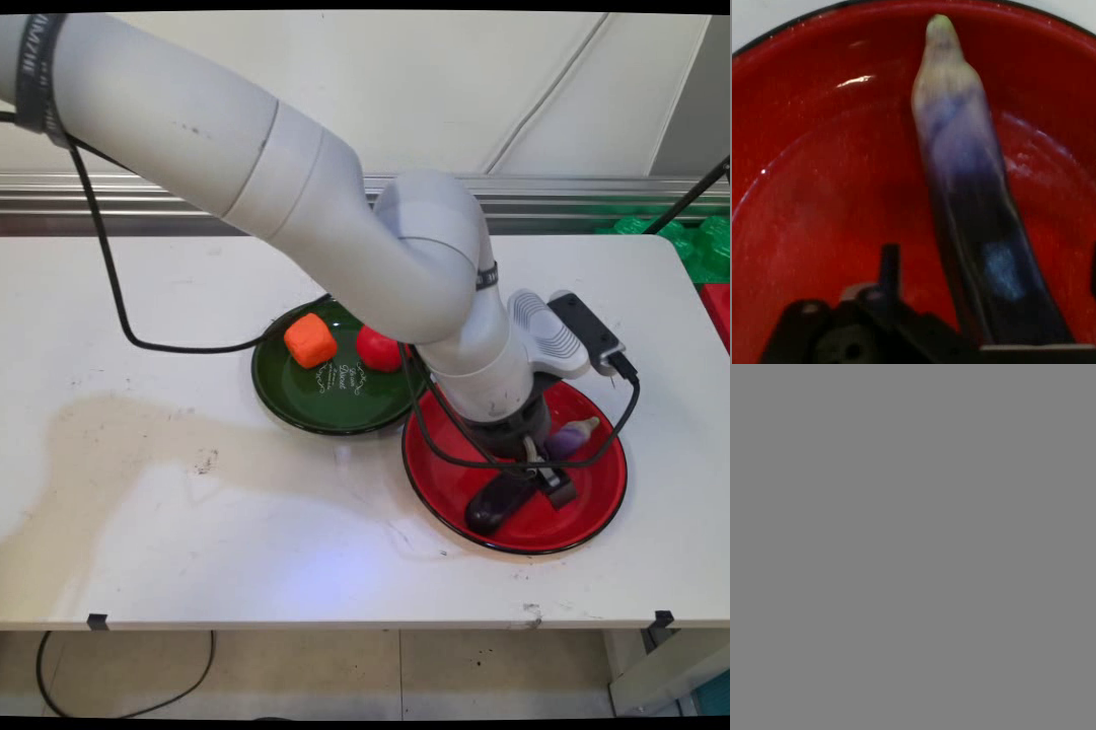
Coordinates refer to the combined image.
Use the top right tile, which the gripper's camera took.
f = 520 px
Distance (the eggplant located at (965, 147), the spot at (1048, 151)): 5.6 cm.
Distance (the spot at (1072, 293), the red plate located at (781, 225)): 12.7 cm.
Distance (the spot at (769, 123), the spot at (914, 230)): 7.6 cm.
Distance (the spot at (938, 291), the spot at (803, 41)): 11.6 cm.
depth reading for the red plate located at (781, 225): 22.2 cm.
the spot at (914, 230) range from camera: 22.5 cm.
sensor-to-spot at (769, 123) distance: 21.6 cm.
